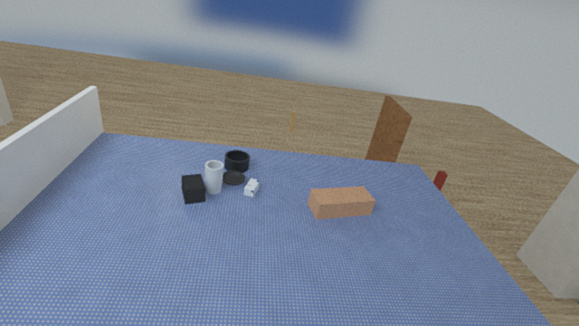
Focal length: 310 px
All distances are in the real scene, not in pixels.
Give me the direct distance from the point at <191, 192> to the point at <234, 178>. 199 mm
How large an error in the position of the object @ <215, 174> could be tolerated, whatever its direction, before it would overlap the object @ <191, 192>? 9 mm
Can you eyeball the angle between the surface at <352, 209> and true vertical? 0°
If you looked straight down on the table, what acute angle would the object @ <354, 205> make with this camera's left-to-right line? 17°
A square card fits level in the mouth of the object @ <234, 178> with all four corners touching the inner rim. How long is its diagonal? 77 mm
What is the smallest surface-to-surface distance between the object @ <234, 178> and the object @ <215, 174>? 20 mm
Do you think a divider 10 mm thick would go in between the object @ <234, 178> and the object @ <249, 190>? Yes
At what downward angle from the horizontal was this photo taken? 30°
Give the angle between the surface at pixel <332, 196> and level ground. 0°
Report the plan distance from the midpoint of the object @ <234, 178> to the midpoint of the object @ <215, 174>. 88 mm
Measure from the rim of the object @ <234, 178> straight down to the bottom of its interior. 12 mm
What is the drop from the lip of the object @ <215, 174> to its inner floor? 92 mm
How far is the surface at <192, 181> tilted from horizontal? 0°
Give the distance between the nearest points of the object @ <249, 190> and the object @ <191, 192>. 127 mm
